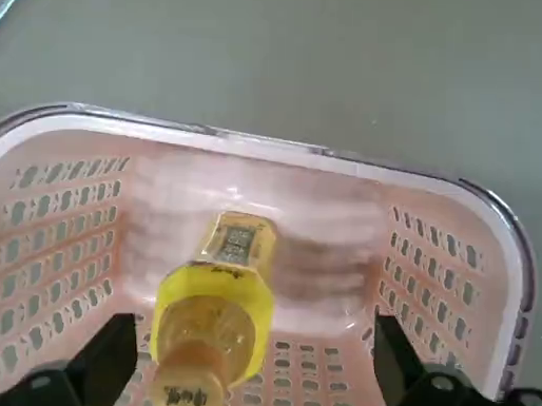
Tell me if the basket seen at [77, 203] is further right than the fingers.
no
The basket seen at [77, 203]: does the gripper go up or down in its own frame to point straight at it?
up
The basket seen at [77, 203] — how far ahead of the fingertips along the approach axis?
0.135 m
